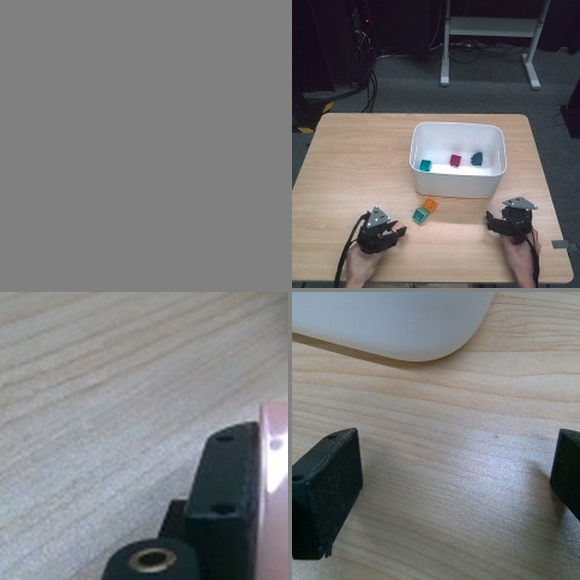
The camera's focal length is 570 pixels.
What's the camera's distance to the spot at pixel (182, 423)? Report lengths in mm. Digits only.
127

Which one is deeper in the image, the spot at pixel (144, 467) or the spot at pixel (156, 311)?
spot at pixel (156, 311)

Is distance camera to the spot at pixel (53, 314) smaller than 310 millimeters? (yes/no)
yes

Depth-wise, which is further back, the spot at pixel (208, 487) or the spot at pixel (208, 376)?
spot at pixel (208, 376)

camera to the spot at pixel (29, 563) distance pls
Report lengths in mm. Digits only.
113

Can you measure the spot at pixel (208, 487) to the spot at pixel (182, 423)? Report lengths in mm. Digits only.
47

What is the direct line distance between the spot at pixel (53, 314) and the spot at pixel (208, 376)? Report lengths in mm. Digits only.
41

